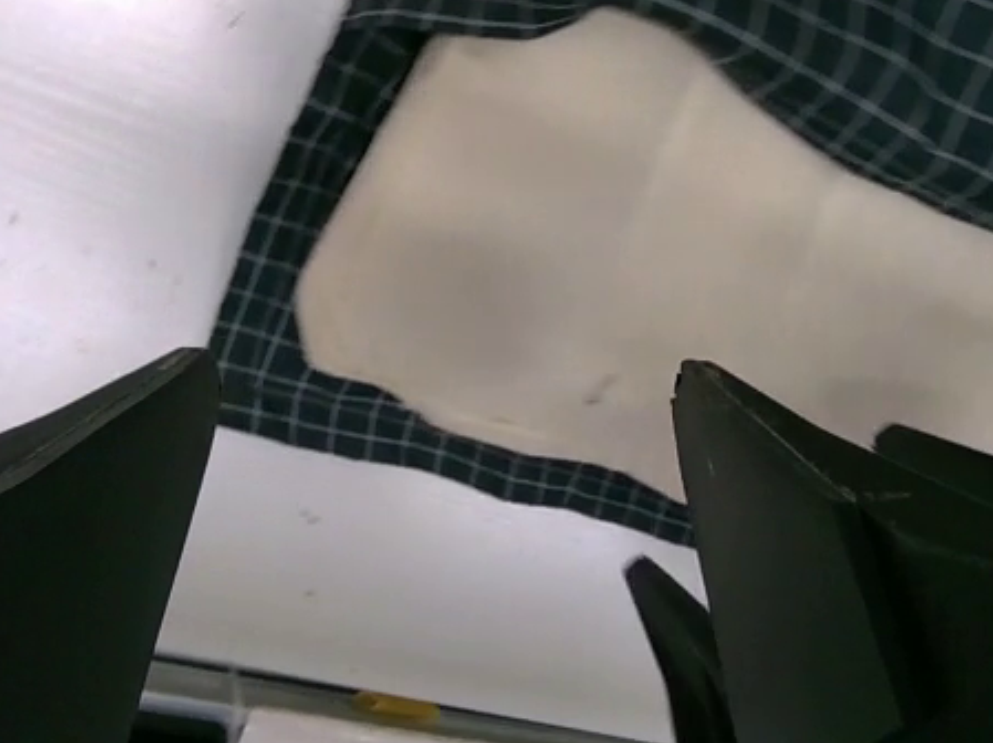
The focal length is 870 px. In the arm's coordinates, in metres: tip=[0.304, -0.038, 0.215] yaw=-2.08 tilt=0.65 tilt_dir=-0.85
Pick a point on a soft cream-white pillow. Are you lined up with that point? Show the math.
Soft cream-white pillow: at (675, 270)
Going straight down, the gripper lands at: (349, 203)
Error right in the image ~ 0.108 m
Error up in the image ~ -0.023 m
Image right, in the arm's axes = (cos(yaw), sin(yaw)) = (cos(-2.08), sin(-2.08)) = (-0.487, -0.873)
Image up, in the arm's axes = (-sin(yaw), cos(yaw)) = (0.873, -0.487)
Move = error right * image right + error up * image up = 0.108 * (-0.487, -0.873) + (-0.023) * (0.873, -0.487) = (-0.073, -0.083) m
Target = tip + move = (0.304, -0.038) + (-0.073, -0.083) = (0.231, -0.121) m
Distance to move = sqrt((-0.073)**2 + (-0.083)**2) = 0.111 m
Lined up (within 0.02 m)? 0.111 >= 0.02, so no
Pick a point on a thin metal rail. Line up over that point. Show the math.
Thin metal rail: at (412, 719)
Going straight down, the gripper lands at: (349, 203)
Error right in the image ~ 0.029 m
Error up in the image ~ -0.276 m
Image right, in the arm's axes = (cos(yaw), sin(yaw)) = (cos(-2.08), sin(-2.08)) = (-0.487, -0.873)
Image up, in the arm's axes = (-sin(yaw), cos(yaw)) = (0.873, -0.487)
Move = error right * image right + error up * image up = 0.029 * (-0.487, -0.873) + (-0.276) * (0.873, -0.487) = (-0.255, 0.109) m
Target = tip + move = (0.304, -0.038) + (-0.255, 0.109) = (0.049, 0.071) m
Distance to move = sqrt((-0.255)**2 + 0.109**2) = 0.277 m
Lined up to begin with (within 0.02 m)? 0.277 >= 0.02, so no
